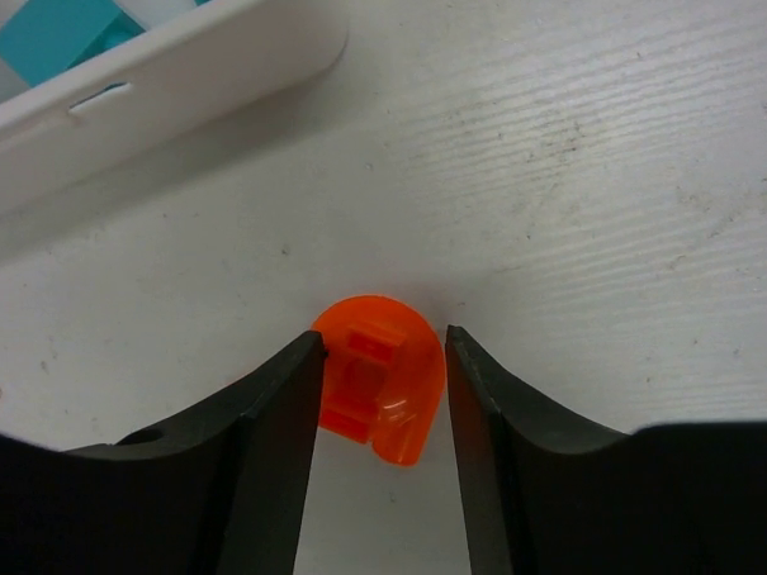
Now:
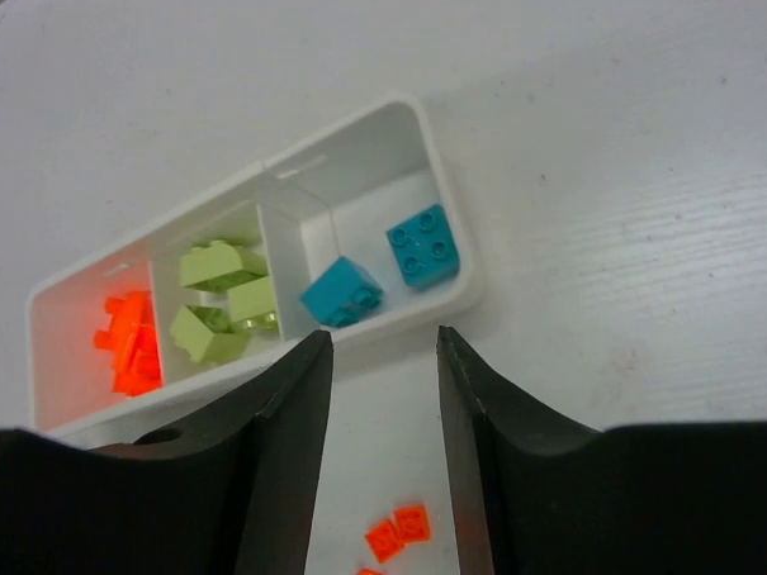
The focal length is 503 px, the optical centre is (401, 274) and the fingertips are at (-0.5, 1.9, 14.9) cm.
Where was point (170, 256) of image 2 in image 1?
out of view
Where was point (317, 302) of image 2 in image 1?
[32, 52]
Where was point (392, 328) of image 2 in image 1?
[169, 103]
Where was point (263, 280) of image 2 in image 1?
out of view
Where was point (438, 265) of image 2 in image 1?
out of view
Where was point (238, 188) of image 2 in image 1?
out of view
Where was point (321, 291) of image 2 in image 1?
[40, 31]
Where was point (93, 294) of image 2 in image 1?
out of view
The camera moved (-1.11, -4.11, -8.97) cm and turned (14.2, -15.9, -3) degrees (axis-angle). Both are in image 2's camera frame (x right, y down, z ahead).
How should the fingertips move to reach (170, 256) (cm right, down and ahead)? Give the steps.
In image 1: out of view, so can't triangulate
Depth ≈ 30.4 cm
Right of the camera = (x - centre x) × depth / focal length = (170 - 401) × 30.4 / 503 = -14.0 cm
Down from the camera = (y - centre y) × depth / focal length = (256 - 274) × 30.4 / 503 = -1.1 cm
Offset = (right, down, depth) - fingertips = (-14.0, -1.1, 30.4) - (-0.5, 1.9, 14.9) = (-13.5, -3.0, 15.5) cm
Between the fingers? no
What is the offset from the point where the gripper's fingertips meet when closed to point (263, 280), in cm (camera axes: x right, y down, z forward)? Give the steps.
In image 1: out of view, so can't triangulate
Depth ≈ 26.8 cm
Right of the camera = (x - centre x) × depth / focal length = (263 - 401) × 26.8 / 503 = -7.4 cm
Down from the camera = (y - centre y) × depth / focal length = (280 - 274) × 26.8 / 503 = 0.3 cm
Offset = (right, down, depth) - fingertips = (-7.4, 0.3, 26.8) - (-0.5, 1.9, 14.9) = (-6.9, -1.6, 11.9) cm
Between the fingers? no
